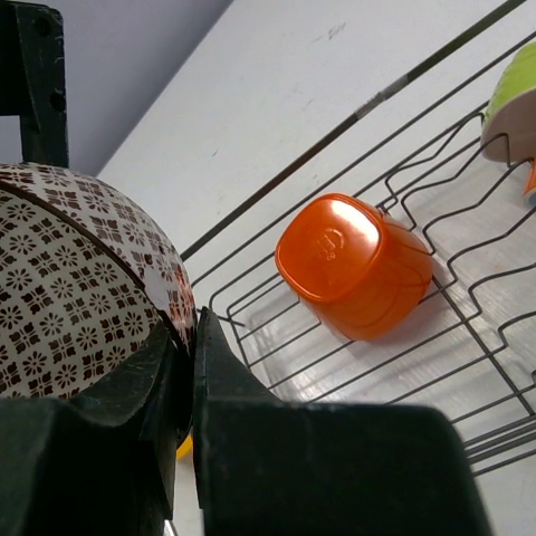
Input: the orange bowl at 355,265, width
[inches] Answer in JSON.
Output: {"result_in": 4.7}
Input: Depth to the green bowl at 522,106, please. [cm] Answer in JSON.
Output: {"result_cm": 27.8}
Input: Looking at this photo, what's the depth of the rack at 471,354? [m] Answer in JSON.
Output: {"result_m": 0.344}
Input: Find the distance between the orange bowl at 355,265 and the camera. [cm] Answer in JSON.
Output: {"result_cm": 32.2}
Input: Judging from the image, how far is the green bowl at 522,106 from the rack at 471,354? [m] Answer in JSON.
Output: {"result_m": 0.184}
